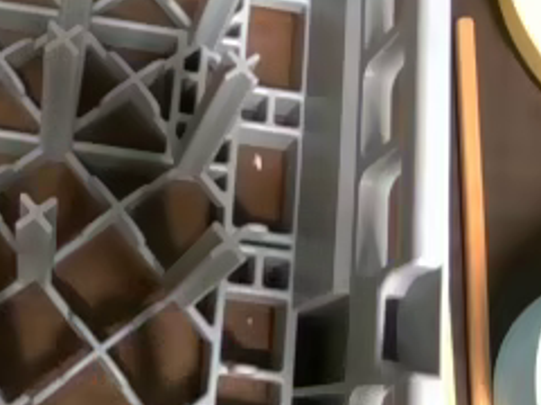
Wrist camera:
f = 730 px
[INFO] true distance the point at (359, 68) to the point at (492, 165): 10.0 centimeters
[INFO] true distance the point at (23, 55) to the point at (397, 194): 15.3 centimeters
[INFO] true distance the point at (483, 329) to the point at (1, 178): 20.0 centimeters
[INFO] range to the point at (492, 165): 34.3 centimeters
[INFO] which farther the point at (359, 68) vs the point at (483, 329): The point at (483, 329)
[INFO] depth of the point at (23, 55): 28.5 centimeters
